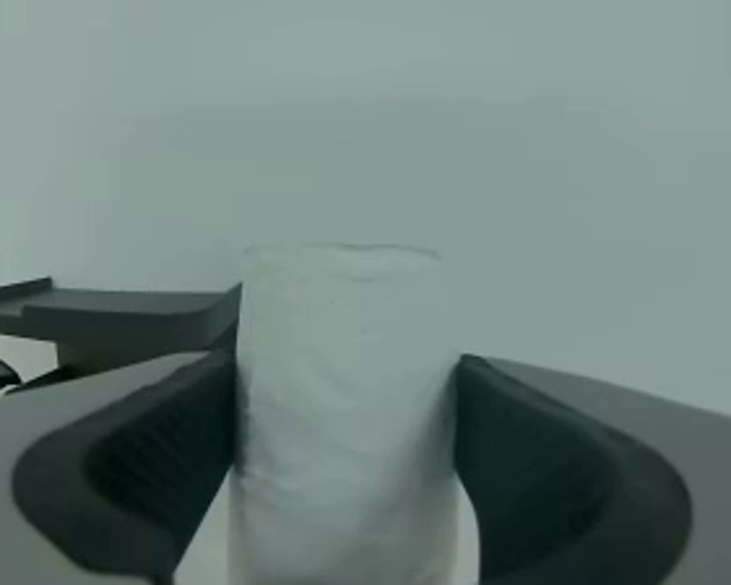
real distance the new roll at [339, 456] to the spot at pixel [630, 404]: 63 mm
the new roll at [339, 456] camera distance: 97 mm
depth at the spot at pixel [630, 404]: 66 mm
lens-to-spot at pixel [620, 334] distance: 295 mm
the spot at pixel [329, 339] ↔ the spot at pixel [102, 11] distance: 322 mm
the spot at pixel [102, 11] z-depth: 218 mm
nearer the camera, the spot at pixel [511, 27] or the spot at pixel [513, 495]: The spot at pixel [513, 495]
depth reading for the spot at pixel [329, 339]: 93 mm
